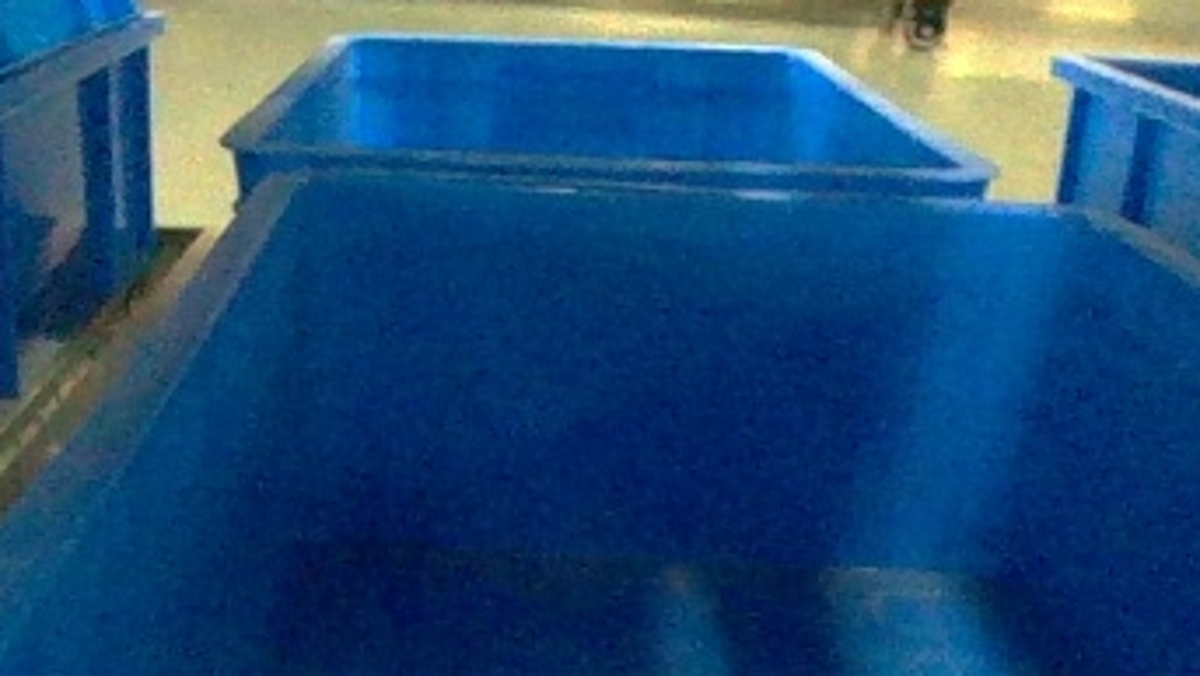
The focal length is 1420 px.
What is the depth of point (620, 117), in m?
0.968
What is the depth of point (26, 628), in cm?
22.4
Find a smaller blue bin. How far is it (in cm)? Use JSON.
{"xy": [603, 110], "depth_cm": 96.8}
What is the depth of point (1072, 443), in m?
0.525
